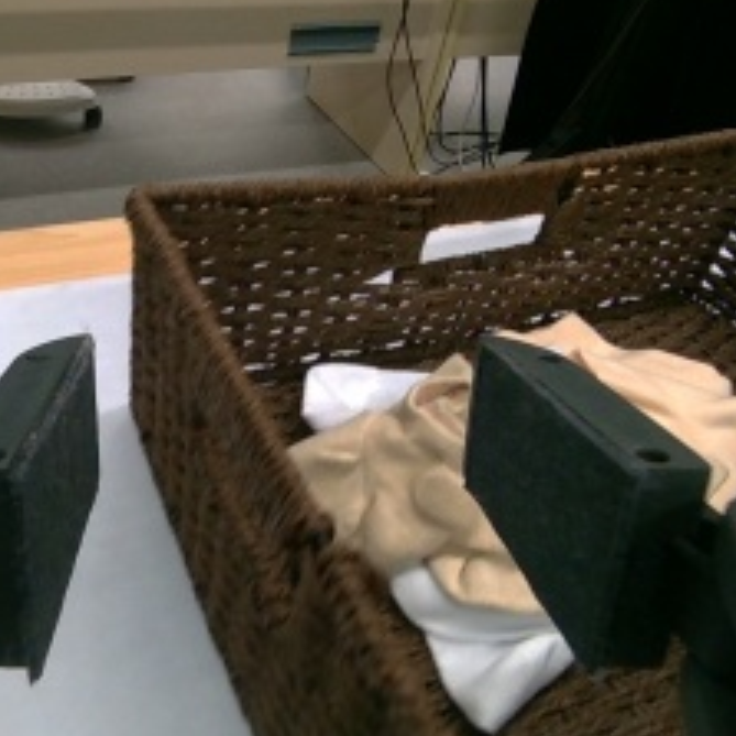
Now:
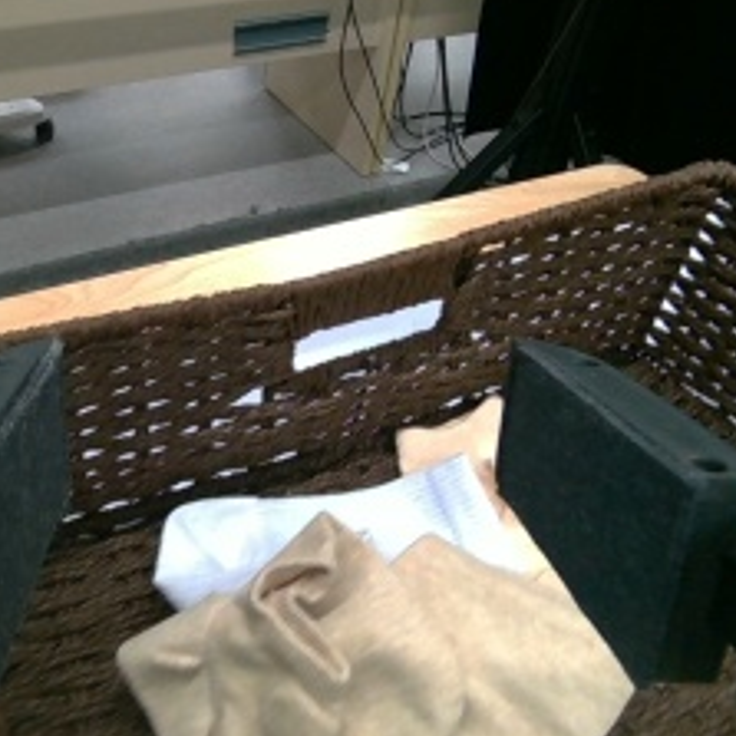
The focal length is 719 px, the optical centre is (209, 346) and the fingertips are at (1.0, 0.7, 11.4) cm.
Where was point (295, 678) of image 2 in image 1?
[445, 463]
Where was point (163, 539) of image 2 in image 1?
[305, 386]
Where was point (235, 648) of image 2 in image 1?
[391, 444]
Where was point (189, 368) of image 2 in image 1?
[342, 241]
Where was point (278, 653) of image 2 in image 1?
[430, 445]
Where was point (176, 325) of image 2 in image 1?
[344, 198]
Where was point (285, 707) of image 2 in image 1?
[437, 484]
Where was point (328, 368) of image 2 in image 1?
[446, 263]
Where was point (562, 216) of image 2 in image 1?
[651, 151]
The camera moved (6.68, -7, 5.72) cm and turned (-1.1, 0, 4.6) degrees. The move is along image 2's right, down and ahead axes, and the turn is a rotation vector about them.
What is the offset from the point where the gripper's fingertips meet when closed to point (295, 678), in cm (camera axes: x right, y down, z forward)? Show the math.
Same point in image 1: (445, 463)
Lens distortion: small
With the camera's turn undone = (445, 463) rotated by (1.1, 0, -4.6) degrees = (452, 430)
Parallax in y = 430 - 678 = -248 px
Pixels from centre = 430 - 346 = 84 px
Depth = (focal length · move down - pixels from centre · move ahead) / parallax = (719 · (-7) - 84 · 5.72) / (-248) = (-5033 - 480.48) / (-248) = -5513.48 / (-248) = 22.2 cm
Right of the camera = (x - centre x) · depth / focal length = (295 - 209) · 22.2 / 719 = 2.7 cm
Down from the camera = (y - centre y) · depth / focal length = (678 - 346) · 22.2 / 719 = 10.3 cm
From the fingertips = (right, down, depth) - fingertips = (2.7, 10.3, 22.2) - (1.0, 0.7, 11.4) = (1.7, 9.6, 10.8) cm
Between the fingers? no
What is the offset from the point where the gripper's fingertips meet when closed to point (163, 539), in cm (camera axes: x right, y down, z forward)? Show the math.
Same point in image 1: (305, 386)
Lens distortion: small
With the camera's turn undone = (305, 386) rotated by (1.1, 0, -4.6) degrees = (307, 364)
Parallax in y = 364 - 539 = -175 px
Pixels from centre = 364 - 346 = 18 px
Depth = (focal length · move down - pixels from centre · move ahead) / parallax = (719 · (-7) - 18 · 5.72) / (-175) = (-5033 - 102.96) / (-175) = -5135.96 / (-175) = 29.3 cm
Right of the camera = (x - centre x) · depth / focal length = (163 - 209) · 29.3 / 719 = -1.9 cm
Down from the camera = (y - centre y) · depth / focal length = (539 - 346) · 29.3 / 719 = 7.9 cm
From the fingertips = (right, down, depth) - fingertips = (-1.9, 7.9, 29.3) - (1.0, 0.7, 11.4) = (-2.9, 7.2, 17.9) cm
Between the fingers? no
